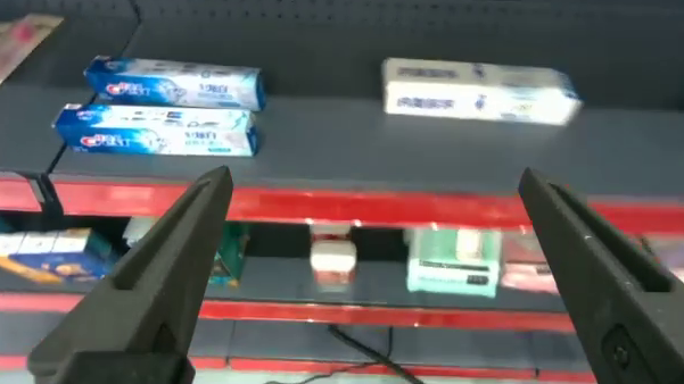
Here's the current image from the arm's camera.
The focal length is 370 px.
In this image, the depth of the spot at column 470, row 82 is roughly 42.2 centimeters.
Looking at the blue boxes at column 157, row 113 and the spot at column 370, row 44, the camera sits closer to the blue boxes at column 157, row 113.
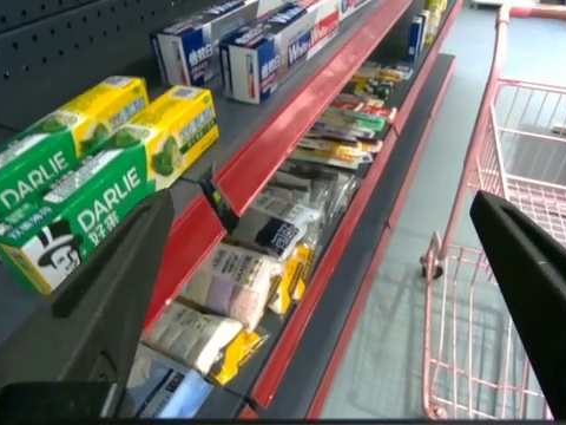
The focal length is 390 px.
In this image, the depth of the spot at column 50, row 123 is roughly 29.3 centimeters.
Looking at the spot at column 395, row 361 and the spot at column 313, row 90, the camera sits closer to the spot at column 313, row 90.
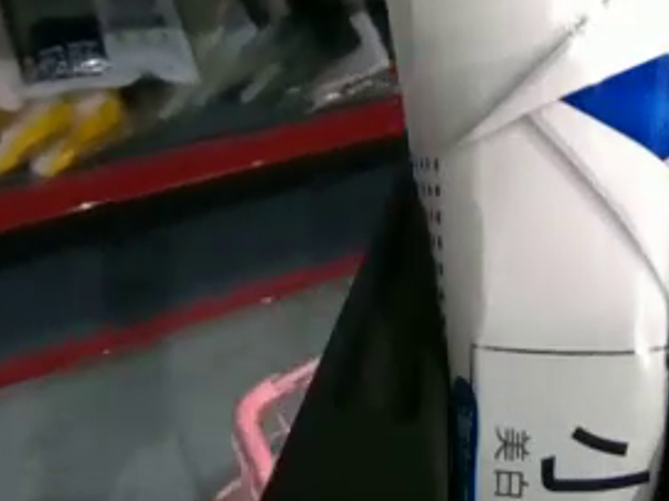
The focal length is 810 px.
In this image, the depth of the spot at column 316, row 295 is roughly 131.2 centimeters.
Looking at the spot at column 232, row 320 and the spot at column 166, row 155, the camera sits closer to the spot at column 166, row 155.
